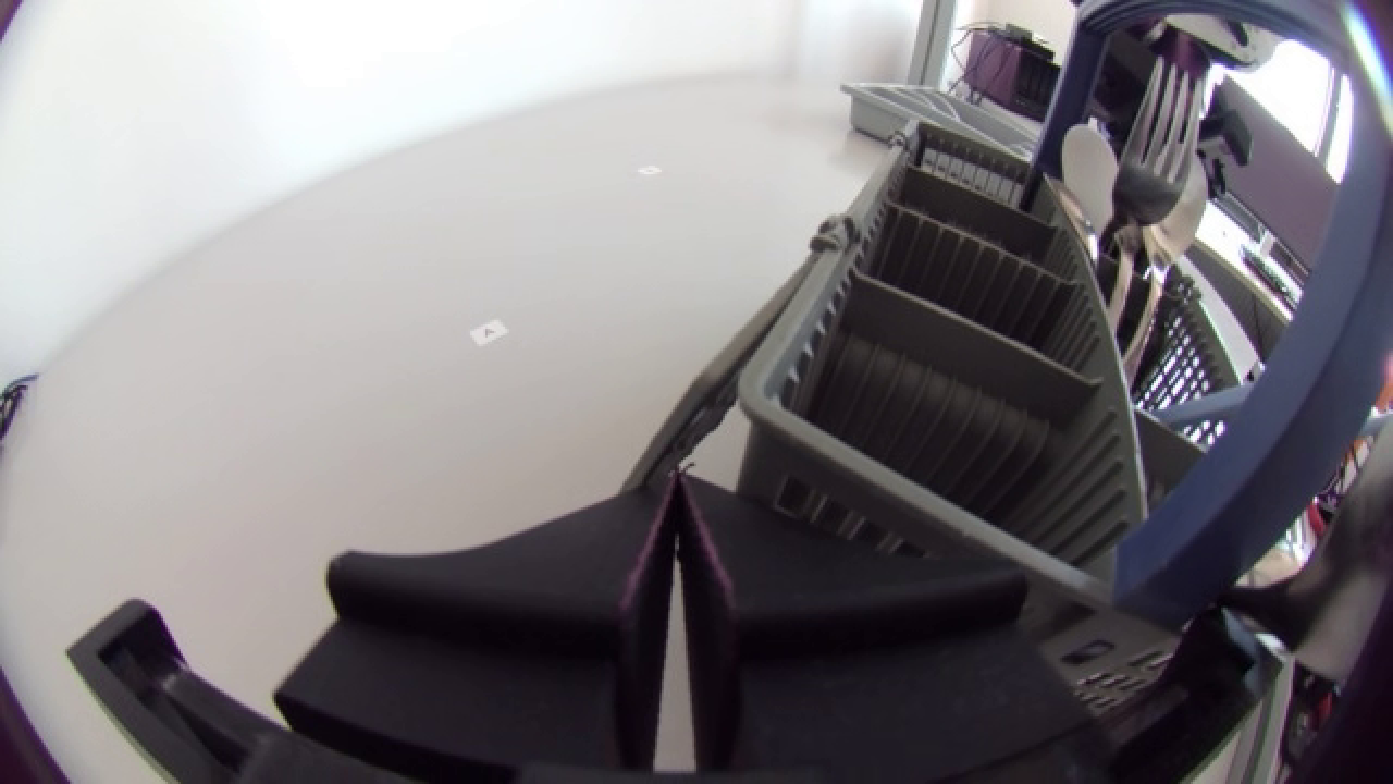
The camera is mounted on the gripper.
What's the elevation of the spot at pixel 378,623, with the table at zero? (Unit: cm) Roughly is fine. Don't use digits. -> twelve centimetres
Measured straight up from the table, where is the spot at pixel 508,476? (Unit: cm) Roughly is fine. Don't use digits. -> zero centimetres
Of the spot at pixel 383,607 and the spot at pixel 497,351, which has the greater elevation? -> the spot at pixel 383,607
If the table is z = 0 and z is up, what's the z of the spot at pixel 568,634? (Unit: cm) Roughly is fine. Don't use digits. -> thirteen centimetres
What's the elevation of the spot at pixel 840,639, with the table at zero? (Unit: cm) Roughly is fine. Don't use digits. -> twelve centimetres
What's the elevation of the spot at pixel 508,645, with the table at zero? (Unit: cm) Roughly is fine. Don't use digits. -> twelve centimetres
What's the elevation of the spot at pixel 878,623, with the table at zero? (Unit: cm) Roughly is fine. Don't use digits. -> thirteen centimetres
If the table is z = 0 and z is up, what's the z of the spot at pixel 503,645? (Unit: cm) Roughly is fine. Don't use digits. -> twelve centimetres
